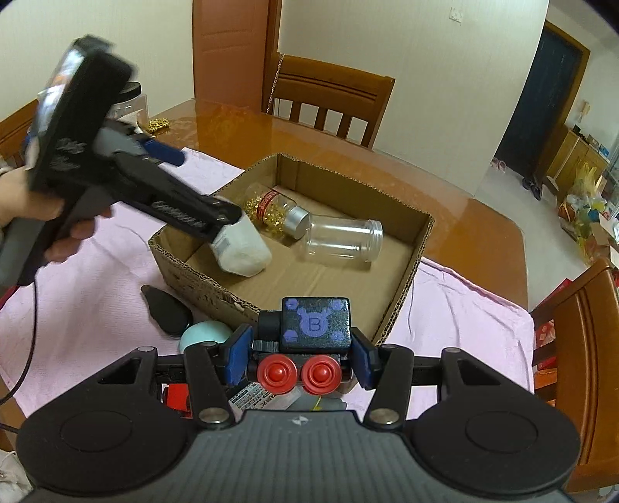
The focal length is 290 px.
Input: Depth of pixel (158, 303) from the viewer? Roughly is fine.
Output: around 31 cm
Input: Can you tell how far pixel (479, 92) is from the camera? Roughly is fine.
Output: around 135 cm
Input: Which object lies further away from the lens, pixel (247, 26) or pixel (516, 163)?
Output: pixel (516, 163)
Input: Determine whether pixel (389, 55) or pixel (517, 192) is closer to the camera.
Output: pixel (389, 55)
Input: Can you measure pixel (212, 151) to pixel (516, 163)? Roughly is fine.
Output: around 378 cm
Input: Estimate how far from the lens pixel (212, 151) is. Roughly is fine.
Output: around 54 cm
